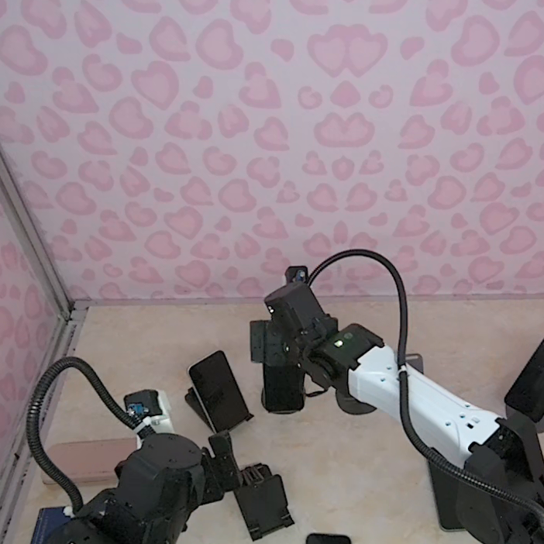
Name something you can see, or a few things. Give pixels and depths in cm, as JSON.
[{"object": "black folding stand, front", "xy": [262, 517], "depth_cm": 89.5}]
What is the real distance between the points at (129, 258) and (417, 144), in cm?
60.2
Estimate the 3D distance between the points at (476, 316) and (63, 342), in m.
0.856
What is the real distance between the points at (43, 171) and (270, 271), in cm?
45.5
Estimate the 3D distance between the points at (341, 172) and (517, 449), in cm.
61.5
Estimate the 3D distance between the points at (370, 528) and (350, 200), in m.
0.585
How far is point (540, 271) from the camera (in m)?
1.219
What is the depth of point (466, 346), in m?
1.163
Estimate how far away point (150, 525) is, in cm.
52.1
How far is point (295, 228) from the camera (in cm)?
112.7
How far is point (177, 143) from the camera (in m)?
0.993
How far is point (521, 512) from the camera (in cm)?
61.7
